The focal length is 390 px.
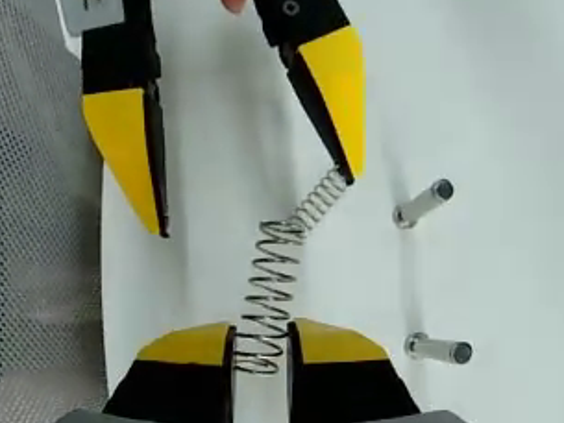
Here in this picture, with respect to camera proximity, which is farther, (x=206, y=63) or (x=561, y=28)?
(x=561, y=28)

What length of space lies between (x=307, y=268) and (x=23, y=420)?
0.663 ft

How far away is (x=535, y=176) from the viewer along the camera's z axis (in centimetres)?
26.4

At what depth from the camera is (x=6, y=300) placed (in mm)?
194

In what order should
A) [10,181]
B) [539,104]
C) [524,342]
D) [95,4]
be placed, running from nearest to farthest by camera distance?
[95,4] → [10,181] → [524,342] → [539,104]

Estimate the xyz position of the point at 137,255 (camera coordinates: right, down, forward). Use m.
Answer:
(-0.088, 0.029, 0.231)

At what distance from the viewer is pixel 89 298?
0.25m

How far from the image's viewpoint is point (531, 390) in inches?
8.62

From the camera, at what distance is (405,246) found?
0.24 m

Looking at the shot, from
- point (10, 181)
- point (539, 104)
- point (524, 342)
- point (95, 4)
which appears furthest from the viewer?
point (539, 104)

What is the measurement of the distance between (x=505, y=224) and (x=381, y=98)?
0.428ft

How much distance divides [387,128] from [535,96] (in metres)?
0.16

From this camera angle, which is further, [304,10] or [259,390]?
[259,390]

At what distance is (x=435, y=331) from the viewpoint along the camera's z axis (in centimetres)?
22.9

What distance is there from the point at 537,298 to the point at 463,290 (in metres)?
0.07

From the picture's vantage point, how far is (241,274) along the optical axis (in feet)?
0.76

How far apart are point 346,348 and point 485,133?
0.24 meters

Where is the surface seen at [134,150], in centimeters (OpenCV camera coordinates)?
(-4.7, -1.9, 11.8)

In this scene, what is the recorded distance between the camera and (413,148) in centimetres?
26.2

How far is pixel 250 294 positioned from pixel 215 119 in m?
0.12

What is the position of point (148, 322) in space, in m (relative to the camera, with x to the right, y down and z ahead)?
(-0.078, 0.069, 0.220)

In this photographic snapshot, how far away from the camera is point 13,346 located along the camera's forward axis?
190 mm

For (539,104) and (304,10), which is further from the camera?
(539,104)
